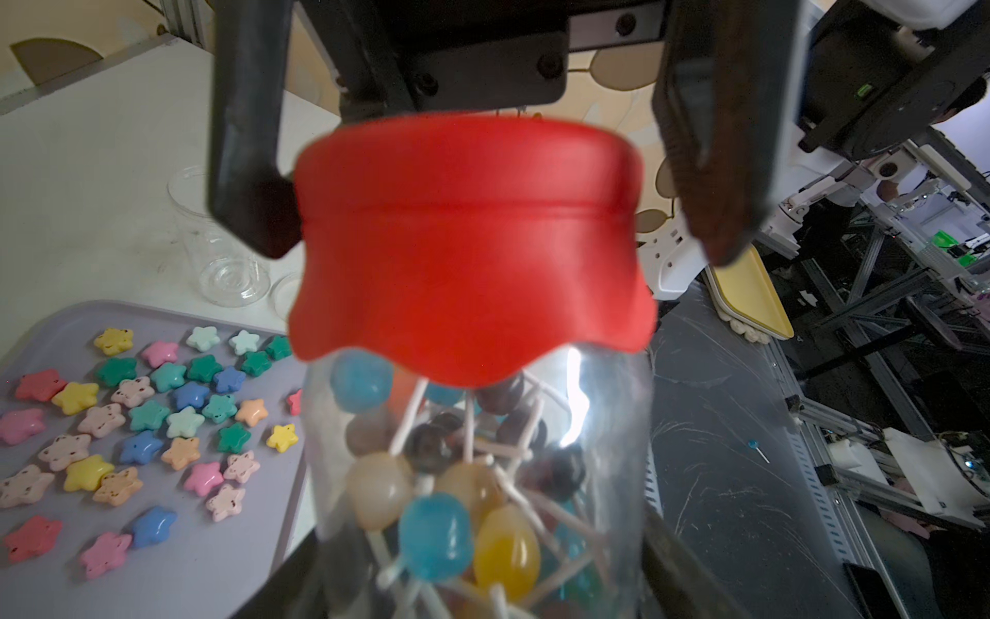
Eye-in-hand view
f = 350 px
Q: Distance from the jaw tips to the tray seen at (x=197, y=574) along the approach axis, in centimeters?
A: 7.7
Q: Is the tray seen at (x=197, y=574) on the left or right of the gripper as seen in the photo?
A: left
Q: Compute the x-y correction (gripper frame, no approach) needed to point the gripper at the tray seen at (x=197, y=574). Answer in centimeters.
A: 21.1 left and 18.1 down
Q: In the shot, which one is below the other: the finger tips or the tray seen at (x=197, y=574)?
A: the tray seen at (x=197, y=574)
